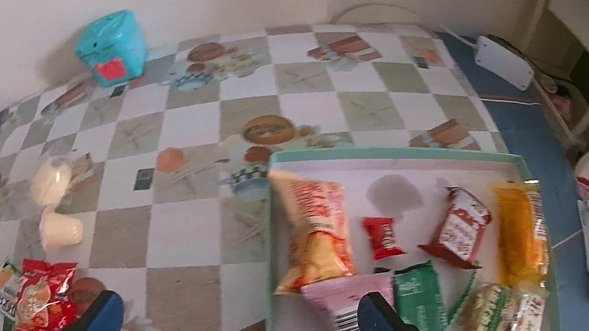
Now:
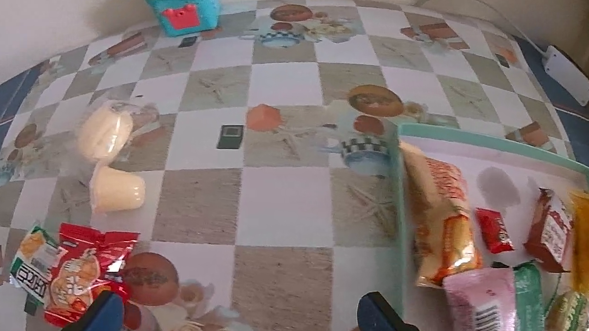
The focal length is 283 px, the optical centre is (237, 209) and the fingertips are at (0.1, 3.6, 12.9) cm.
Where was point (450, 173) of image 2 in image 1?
[316, 192]
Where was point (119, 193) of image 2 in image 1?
[62, 232]
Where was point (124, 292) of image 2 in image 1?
[72, 309]
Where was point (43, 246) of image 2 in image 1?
[12, 277]
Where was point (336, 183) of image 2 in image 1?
[225, 211]
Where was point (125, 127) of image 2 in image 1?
[64, 179]
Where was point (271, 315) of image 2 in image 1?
[175, 321]
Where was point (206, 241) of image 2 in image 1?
[126, 266]
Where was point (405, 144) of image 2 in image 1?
[276, 172]
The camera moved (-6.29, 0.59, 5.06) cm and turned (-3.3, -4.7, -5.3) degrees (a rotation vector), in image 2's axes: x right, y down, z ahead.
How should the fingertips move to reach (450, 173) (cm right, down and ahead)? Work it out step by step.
In image 1: (316, 192)
Lens distortion: too large to triangulate
Depth: about 14.4 cm
Right of the camera: about 13.8 cm
Down from the camera: about -2.4 cm
Offset = (right, down, depth) - fingertips = (13.8, -2.4, 14.4) - (0.1, 3.6, 12.9) = (13.7, -6.0, 1.5) cm
If I closed now, would that point be between the fingertips? no
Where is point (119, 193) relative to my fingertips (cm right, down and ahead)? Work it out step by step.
In image 1: (62, 232)
Lens distortion: too large to triangulate
Depth: about 20.0 cm
Right of the camera: about -8.9 cm
Down from the camera: about -1.2 cm
Offset = (right, down, depth) - fingertips = (-8.9, -1.2, 20.0) - (0.1, 3.6, 12.9) = (-9.0, -4.8, 7.1) cm
If I closed now, would that point be between the fingertips? no
